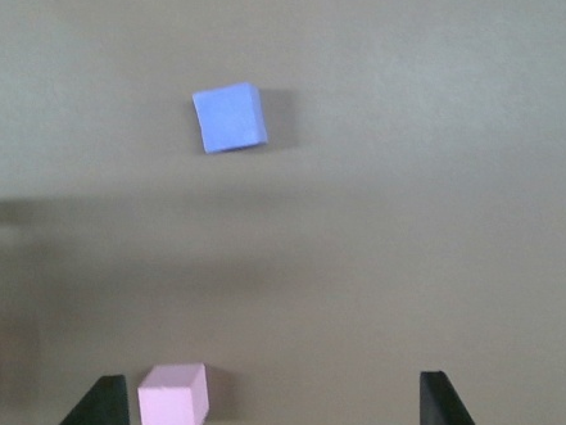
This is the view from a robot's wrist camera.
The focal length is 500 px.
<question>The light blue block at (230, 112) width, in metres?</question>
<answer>0.062</answer>
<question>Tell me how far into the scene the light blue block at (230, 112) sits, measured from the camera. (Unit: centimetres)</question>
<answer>50.1</answer>
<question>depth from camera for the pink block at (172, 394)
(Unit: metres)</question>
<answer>0.545</answer>
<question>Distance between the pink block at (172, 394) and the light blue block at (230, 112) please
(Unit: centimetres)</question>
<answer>31.4</answer>
